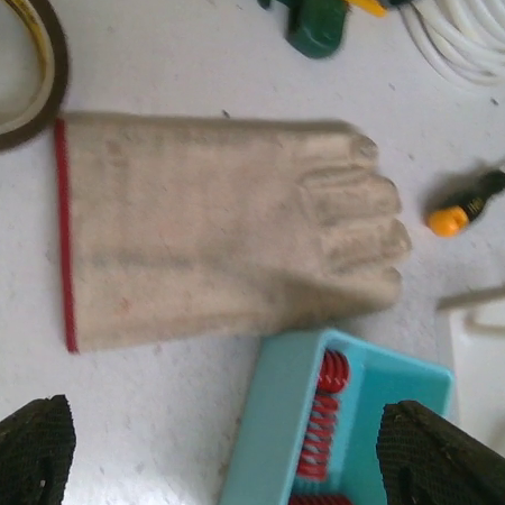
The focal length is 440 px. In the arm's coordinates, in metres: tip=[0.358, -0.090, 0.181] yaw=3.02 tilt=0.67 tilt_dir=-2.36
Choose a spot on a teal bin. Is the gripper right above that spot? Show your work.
Teal bin: at (386, 377)
Going straight down, the gripper lands at: (103, 350)
Error right in the image ≈ 0.197 m
Error up in the image ≈ -0.029 m
Image right, in the arm's axes = (cos(yaw), sin(yaw)) = (cos(3.02), sin(3.02)) = (-0.993, 0.121)
Image up, in the arm's axes = (-sin(yaw), cos(yaw)) = (-0.121, -0.993)
Move = error right * image right + error up * image up = 0.197 * (-0.993, 0.121) + (-0.029) * (-0.121, -0.993) = (-0.192, 0.053) m
New position = tip + move = (0.358, -0.090) + (-0.192, 0.053) = (0.166, -0.037) m
Length of the move = sqrt((-0.192)^2 + 0.053^2) = 0.199 m
Lined up (within 0.02 m)? 0.199 >= 0.02, so no
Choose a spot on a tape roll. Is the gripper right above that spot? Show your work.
Tape roll: at (15, 128)
Going straight down, the gripper lands at: (103, 350)
Error right in the image ≈ -0.047 m
Error up in the image ≈ 0.114 m
Image right, in the arm's axes = (cos(yaw), sin(yaw)) = (cos(3.02), sin(3.02)) = (-0.993, 0.121)
Image up, in the arm's axes = (-sin(yaw), cos(yaw)) = (-0.121, -0.993)
Move = error right * image right + error up * image up = -0.047 * (-0.993, 0.121) + 0.114 * (-0.121, -0.993) = (0.033, -0.119) m
New position = tip + move = (0.358, -0.090) + (0.033, -0.119) = (0.391, -0.209) m
Length of the move = sqrt(0.033^2 + (-0.119)^2) = 0.123 m
Lined up (within 0.02 m)? 0.123 >= 0.02, so no
